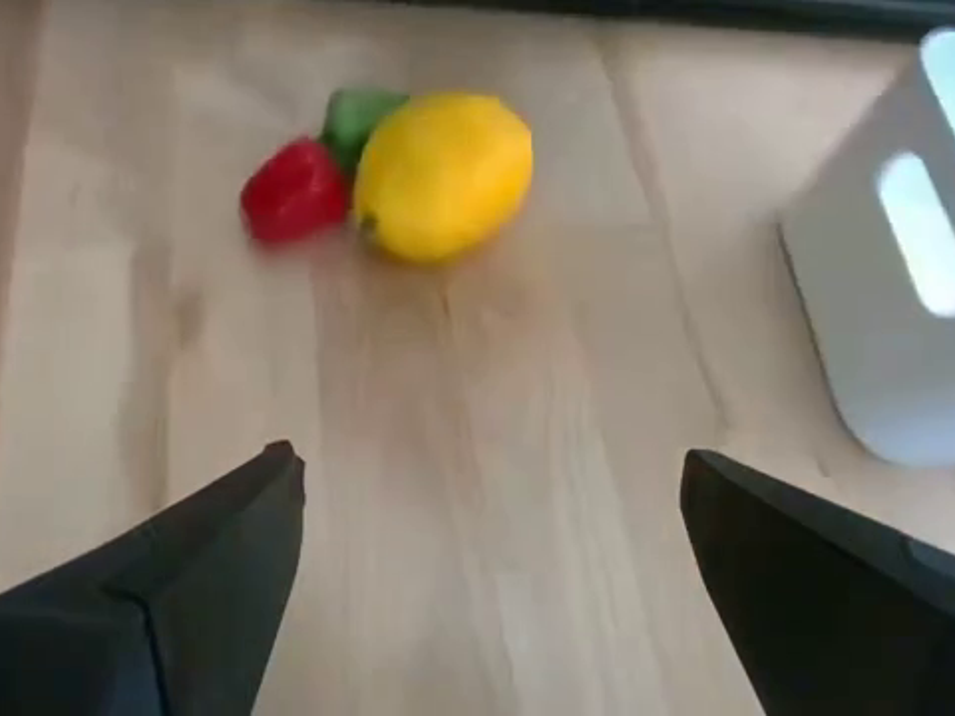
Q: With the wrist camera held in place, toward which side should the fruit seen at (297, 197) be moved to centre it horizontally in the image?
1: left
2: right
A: 2
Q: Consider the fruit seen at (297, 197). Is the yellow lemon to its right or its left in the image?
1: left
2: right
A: 2
